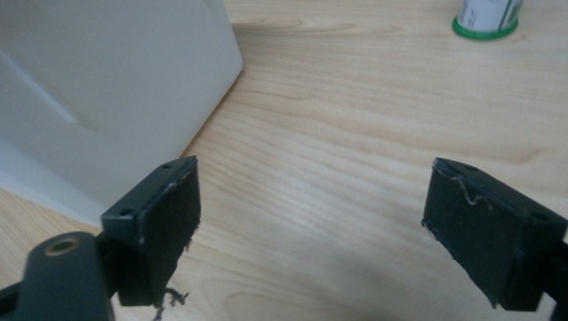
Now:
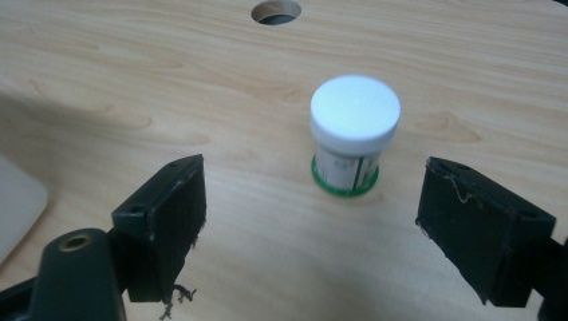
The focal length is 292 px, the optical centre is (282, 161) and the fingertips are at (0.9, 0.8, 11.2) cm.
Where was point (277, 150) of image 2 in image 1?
[417, 23]
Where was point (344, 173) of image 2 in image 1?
[496, 6]
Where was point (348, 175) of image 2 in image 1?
[498, 10]
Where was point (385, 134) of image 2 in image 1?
out of view
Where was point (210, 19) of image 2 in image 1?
out of view
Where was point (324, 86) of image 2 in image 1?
out of view
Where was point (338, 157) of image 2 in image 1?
out of view
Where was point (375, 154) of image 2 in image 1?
out of view
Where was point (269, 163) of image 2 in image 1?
[412, 31]
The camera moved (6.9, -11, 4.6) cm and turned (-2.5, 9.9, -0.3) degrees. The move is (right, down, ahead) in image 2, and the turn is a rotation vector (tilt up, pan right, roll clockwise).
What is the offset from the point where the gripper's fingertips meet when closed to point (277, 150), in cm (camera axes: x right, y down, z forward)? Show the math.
Same point in image 1: (417, 23)
Lens distortion: small
With the camera's turn undone = (417, 23) rotated by (2.5, -9.9, 0.3) degrees = (363, 17)
Shift in y = 17 − 150 = -133 px
Pixels from centre = 17 − 161 = -144 px
Depth = (focal length × move down − pixels from centre × move ahead) ÷ shift = (292 × (-11) − (-144) × 4.6) ÷ (-133) = (-3212 − (-662.4)) ÷ (-133) = -2549.6 ÷ (-133) = 19.2 cm
Right of the camera = (x − centre x) × depth ÷ focal length = (277 − 282) × 19.2 ÷ 292 = -0.3 cm
Down from the camera = (y − centre y) × depth ÷ focal length = (150 − 161) × 19.2 ÷ 292 = -0.7 cm
From the fingertips = (right, down, depth) − fingertips = (-0.3, -0.7, 19.2) − (0.9, 0.8, 11.2) = (-1.2, -1.5, 8.0) cm
Between the fingers? no
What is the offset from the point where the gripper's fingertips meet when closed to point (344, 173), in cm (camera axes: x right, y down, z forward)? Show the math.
Same point in image 1: (496, 6)
Lens distortion: small
With the camera's turn undone = (496, 6) rotated by (2.5, -9.9, 0.3) degrees = (431, 7)
Shift in y = 7 − 173 = -166 px
Pixels from centre = 7 − 161 = -154 px
Depth = (focal length × move down − pixels from centre × move ahead) ÷ shift = (292 × (-11) − (-154) × 4.6) ÷ (-166) = (-3212 − (-708.4)) ÷ (-166) = -2503.6 ÷ (-166) = 15.1 cm
Right of the camera = (x − centre x) × depth ÷ focal length = (344 − 282) × 15.1 ÷ 292 = 3.2 cm
Down from the camera = (y − centre y) × depth ÷ focal length = (173 − 161) × 15.1 ÷ 292 = 0.6 cm
From the fingertips = (right, down, depth) − fingertips = (3.2, 0.6, 15.1) − (0.9, 0.8, 11.2) = (2.3, -0.2, 3.9) cm
Between the fingers? no
